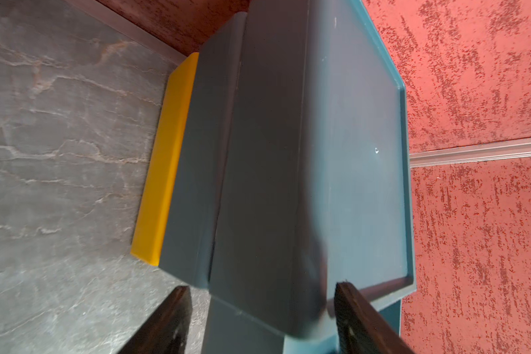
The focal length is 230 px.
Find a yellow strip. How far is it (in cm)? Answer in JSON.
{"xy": [167, 148], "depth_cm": 22.6}
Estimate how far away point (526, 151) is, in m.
0.51
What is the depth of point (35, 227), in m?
0.19
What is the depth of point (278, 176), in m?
0.12
